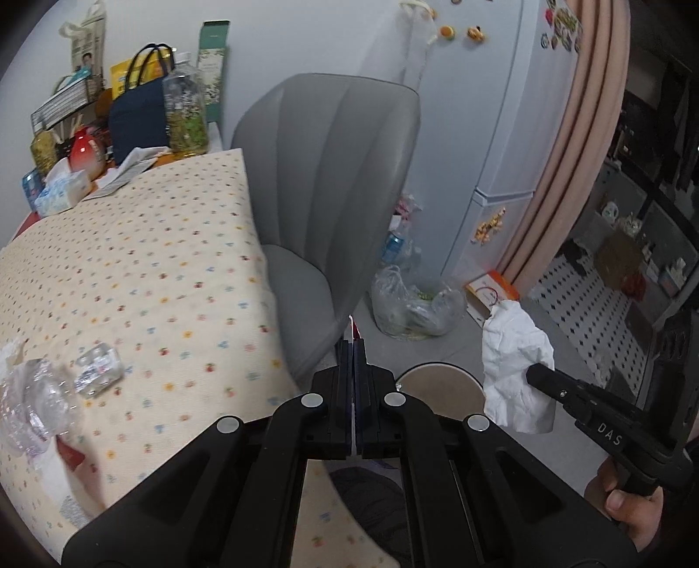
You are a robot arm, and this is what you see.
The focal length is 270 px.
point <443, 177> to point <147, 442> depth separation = 79.7 cm
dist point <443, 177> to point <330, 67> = 60.2 cm
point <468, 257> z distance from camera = 100.4 cm
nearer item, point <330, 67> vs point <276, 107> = Point <276, 107>
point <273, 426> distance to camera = 6.5 cm
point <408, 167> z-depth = 40.4 cm
